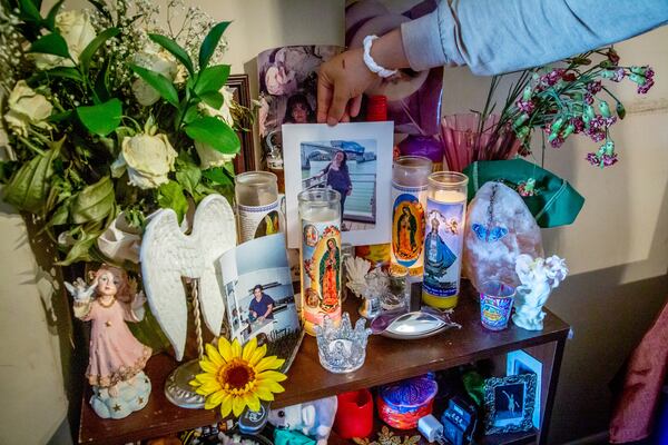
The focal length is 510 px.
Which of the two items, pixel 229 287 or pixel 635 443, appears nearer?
pixel 229 287

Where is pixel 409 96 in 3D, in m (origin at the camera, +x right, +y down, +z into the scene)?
(0.17, -0.28, 1.13)

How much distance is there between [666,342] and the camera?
53.1 inches

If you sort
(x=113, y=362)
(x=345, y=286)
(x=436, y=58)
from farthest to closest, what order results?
(x=345, y=286)
(x=436, y=58)
(x=113, y=362)

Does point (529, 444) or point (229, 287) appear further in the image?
point (529, 444)

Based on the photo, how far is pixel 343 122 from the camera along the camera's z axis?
1.07 meters

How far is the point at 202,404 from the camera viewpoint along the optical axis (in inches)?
33.4

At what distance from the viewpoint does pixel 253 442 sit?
3.35 feet

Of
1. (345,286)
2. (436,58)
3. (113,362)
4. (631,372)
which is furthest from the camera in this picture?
(631,372)

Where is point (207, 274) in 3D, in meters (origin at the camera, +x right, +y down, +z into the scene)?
(-0.21, 0.09, 0.86)

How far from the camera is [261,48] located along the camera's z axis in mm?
1066

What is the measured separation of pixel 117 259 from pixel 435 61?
664mm

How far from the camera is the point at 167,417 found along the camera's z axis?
0.83 m

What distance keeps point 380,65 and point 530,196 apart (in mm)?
425

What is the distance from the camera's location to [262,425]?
36.6 inches

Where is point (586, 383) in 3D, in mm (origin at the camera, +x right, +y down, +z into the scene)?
(905, 577, 1841)

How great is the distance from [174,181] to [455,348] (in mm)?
605

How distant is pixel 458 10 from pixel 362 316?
615 millimetres

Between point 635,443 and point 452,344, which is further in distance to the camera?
point 635,443

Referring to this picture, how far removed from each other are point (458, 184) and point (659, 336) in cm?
80

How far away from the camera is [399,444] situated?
1.12 meters

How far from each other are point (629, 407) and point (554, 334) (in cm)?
57

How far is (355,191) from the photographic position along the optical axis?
1.14 m
